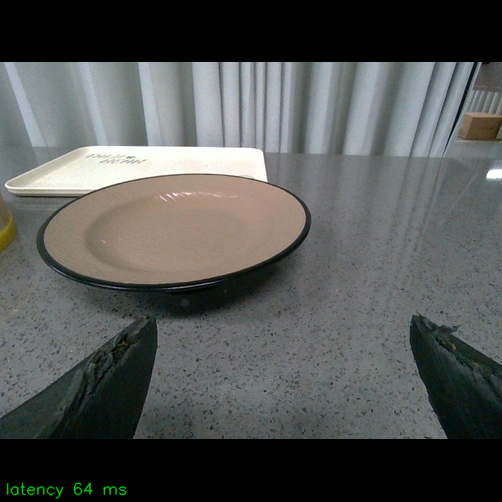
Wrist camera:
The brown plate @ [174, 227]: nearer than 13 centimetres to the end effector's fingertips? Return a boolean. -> false
